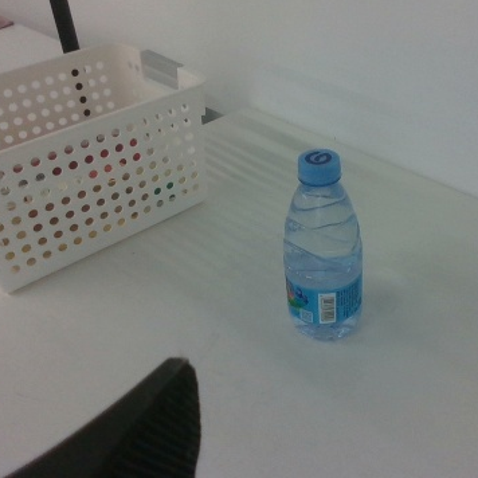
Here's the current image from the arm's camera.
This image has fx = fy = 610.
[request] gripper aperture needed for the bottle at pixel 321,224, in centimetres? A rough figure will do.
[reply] My estimate is 6 centimetres.
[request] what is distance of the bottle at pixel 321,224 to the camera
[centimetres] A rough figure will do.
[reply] Depth: 44 centimetres.
